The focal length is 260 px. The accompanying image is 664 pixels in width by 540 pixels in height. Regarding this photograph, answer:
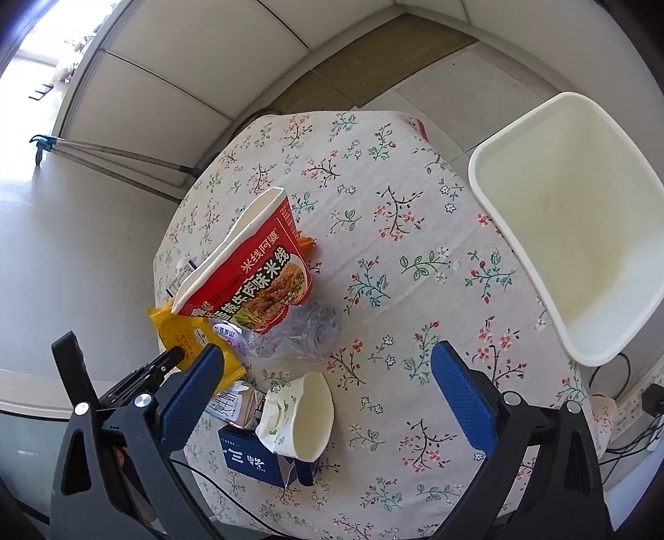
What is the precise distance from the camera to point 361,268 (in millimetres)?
239

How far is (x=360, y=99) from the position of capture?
0.611 metres

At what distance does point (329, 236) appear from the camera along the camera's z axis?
0.265m

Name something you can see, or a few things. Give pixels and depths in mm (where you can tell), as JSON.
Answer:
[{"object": "blue carton", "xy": [257, 457], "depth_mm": 221}, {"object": "crushed paper cup", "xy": [303, 420], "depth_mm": 194}, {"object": "power strip", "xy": [636, 408]}, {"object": "white bin", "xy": [577, 233]}]

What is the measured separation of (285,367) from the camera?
0.270m

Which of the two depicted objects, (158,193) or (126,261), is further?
(158,193)

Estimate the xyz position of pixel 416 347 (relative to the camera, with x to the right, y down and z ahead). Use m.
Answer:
(0.075, 0.061, 0.200)

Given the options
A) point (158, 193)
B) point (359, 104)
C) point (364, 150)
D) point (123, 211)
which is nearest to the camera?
point (364, 150)

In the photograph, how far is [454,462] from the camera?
0.156 m

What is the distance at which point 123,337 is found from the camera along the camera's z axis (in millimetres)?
514

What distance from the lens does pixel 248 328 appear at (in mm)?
224

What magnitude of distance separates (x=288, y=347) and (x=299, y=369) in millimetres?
52

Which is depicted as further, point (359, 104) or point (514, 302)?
point (359, 104)

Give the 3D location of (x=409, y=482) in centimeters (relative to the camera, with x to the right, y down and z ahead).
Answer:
(7.7, 19.4, 17.1)

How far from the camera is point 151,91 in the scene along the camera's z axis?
0.541m

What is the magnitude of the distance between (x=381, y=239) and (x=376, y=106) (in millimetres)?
552

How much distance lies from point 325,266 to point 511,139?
23.4cm
